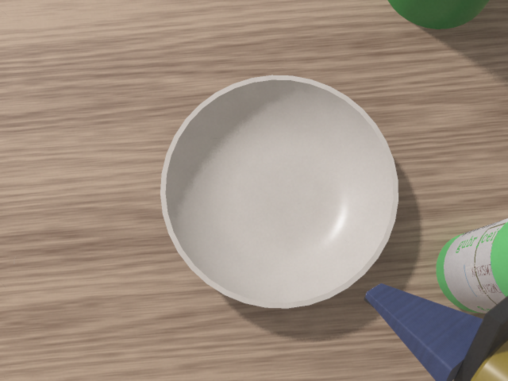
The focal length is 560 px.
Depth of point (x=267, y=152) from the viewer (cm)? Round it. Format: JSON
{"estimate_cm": 35}
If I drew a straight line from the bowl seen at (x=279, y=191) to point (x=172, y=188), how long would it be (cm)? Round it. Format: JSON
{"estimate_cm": 7}
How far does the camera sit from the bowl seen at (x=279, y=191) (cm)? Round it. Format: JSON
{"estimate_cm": 35}
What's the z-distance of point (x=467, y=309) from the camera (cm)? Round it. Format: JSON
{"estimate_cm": 33}
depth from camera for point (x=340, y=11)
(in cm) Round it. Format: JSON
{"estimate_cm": 38}
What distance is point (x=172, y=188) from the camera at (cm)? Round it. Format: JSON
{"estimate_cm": 33}
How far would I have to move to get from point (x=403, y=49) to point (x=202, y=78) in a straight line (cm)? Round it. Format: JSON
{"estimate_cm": 14}
